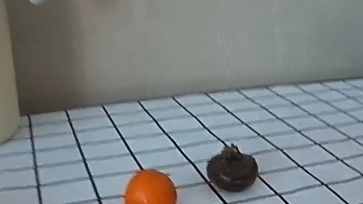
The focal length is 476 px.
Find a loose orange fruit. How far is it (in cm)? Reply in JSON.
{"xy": [150, 195], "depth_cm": 34.4}
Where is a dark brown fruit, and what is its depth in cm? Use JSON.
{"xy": [232, 170], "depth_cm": 38.4}
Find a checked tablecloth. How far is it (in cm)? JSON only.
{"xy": [338, 155], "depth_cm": 44.2}
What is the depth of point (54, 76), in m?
0.627
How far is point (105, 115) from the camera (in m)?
0.586
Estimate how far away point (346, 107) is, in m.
0.570
